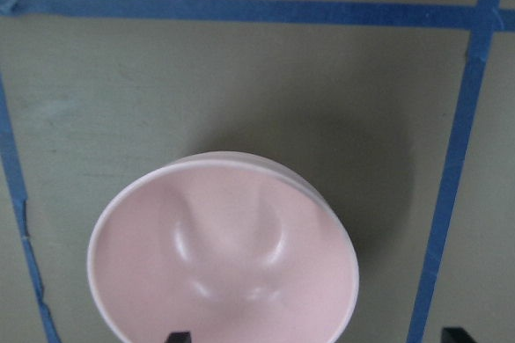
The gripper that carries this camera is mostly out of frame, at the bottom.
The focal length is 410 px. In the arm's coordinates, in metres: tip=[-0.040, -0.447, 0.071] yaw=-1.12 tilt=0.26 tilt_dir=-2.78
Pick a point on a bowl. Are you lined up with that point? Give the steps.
Bowl: at (220, 247)
Going straight down, the gripper lands at: (309, 263)
Offset right in the picture ≈ -0.051 m
Offset up in the picture ≈ -0.001 m
Picture right, in the arm's axes = (cos(yaw), sin(yaw)) = (cos(-1.12), sin(-1.12)) = (0.436, -0.900)
Picture up, in the arm's axes = (-sin(yaw), cos(yaw)) = (0.900, 0.436)
Move = offset right × picture right + offset up × picture up = -0.051 × (0.436, -0.900) + (-0.001) × (0.900, 0.436) = (-0.023, 0.045) m
Target = tip + move = (-0.040, -0.447) + (-0.023, 0.045) = (-0.063, -0.402) m
Distance to move = √((-0.023)² + 0.045²) = 0.051 m
Lined up (within 0.02 m)? 0.051 ≥ 0.02, so no
